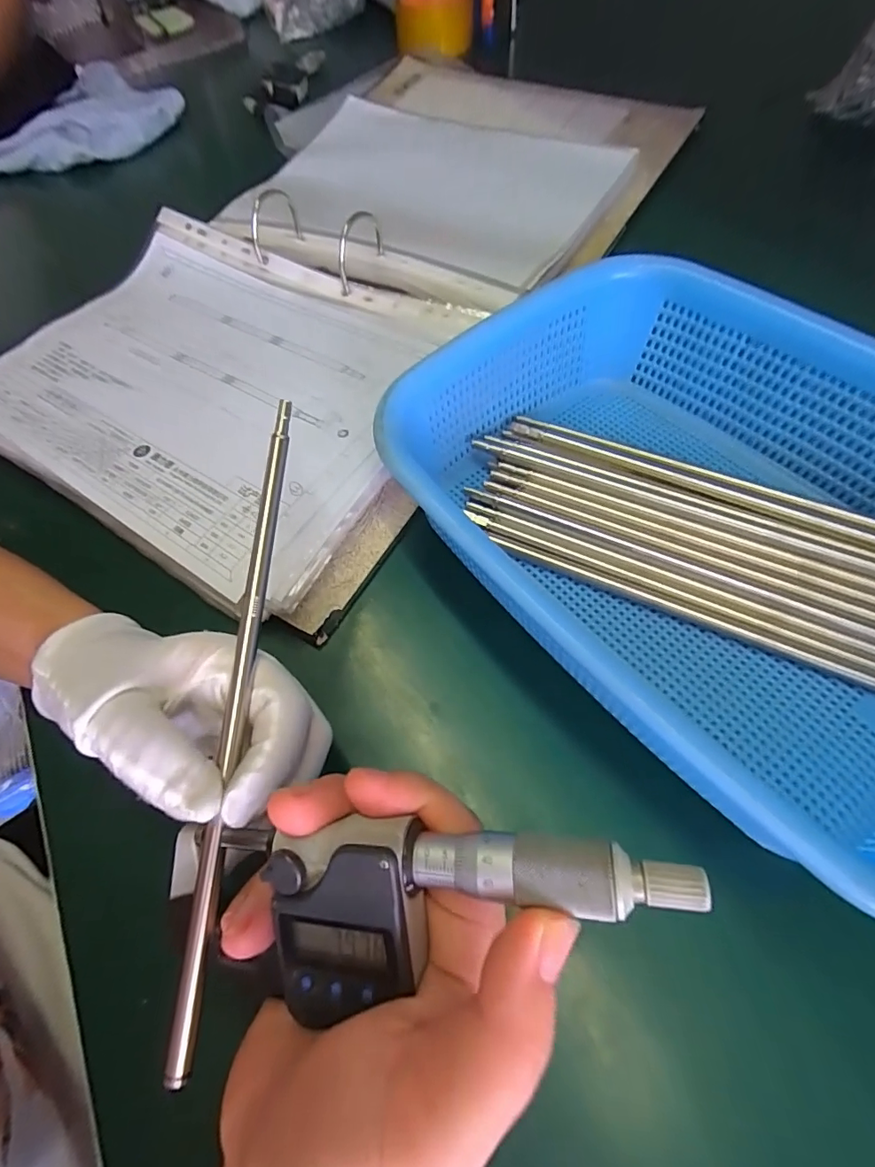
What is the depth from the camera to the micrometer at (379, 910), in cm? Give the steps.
Edge pixels: (273, 924), (710, 907)
Actual size across the line of sight ~ 12.2 cm
Size in the image = sqrt((710 - 273)**2 + (924 - 907)**2) = 437 px
Focal length ~ 500 px
Distance = focal length * actual size / size in the image = 500 * 12.2 / 437 = 14.0 cm
